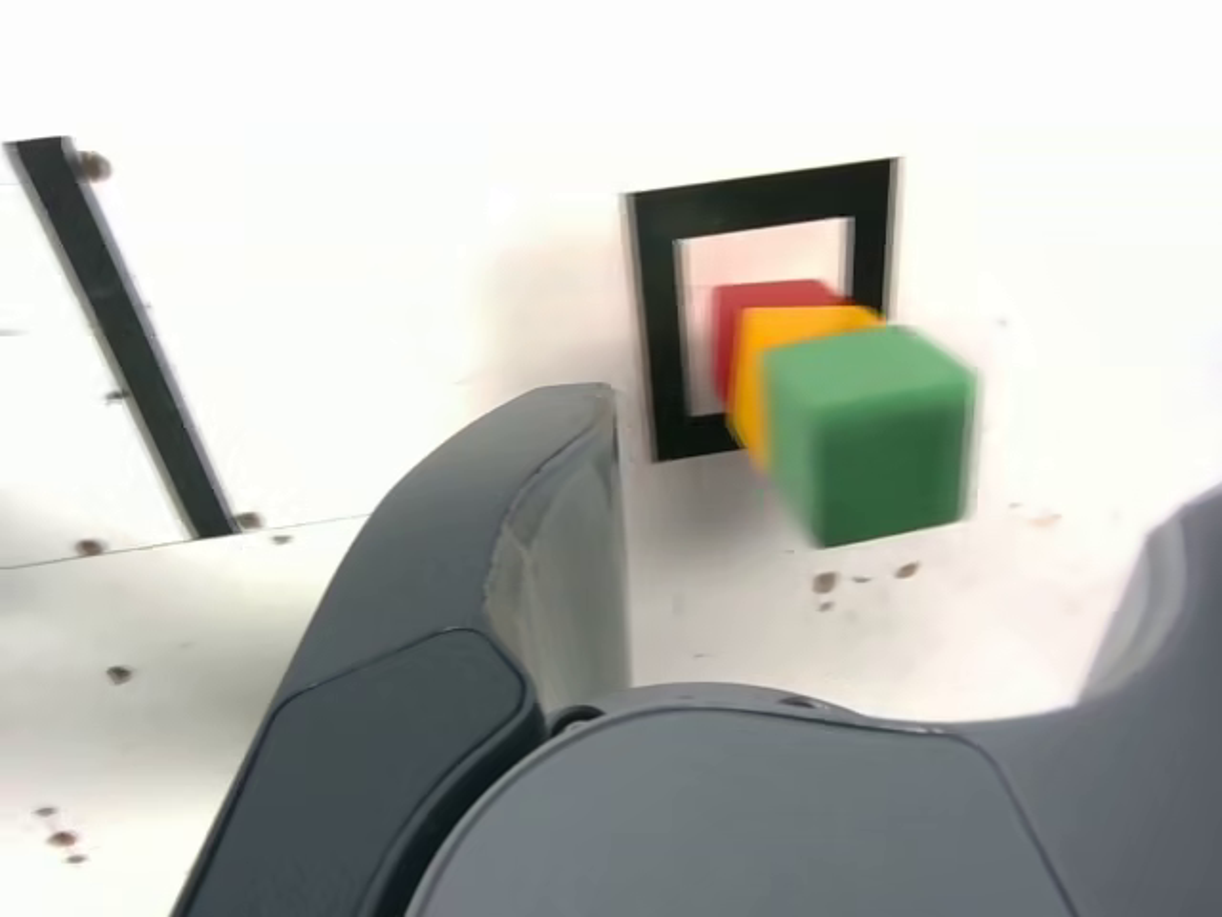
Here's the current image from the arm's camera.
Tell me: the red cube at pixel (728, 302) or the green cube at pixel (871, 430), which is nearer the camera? green cube
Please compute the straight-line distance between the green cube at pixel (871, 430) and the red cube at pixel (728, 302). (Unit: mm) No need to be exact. 96
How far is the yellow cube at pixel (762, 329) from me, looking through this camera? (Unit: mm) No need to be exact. 230
